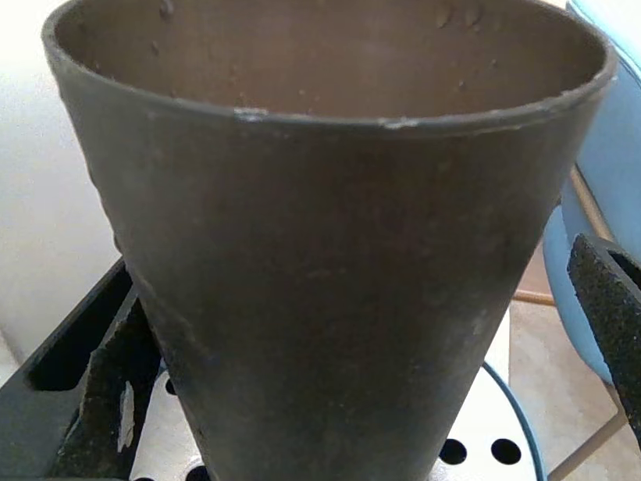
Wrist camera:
> So how far away from us is pixel 478,60 in this picture?
98 mm
> Assess if pixel 455,464 is at a larger distance from the camera than pixel 340,111.
Yes
> the depth at pixel 237,380?
76 mm
> For this image, is pixel 475,87 less than 150 mm away from the camera?
Yes
> Along the viewing direction, how far away is pixel 162,117?
49 mm
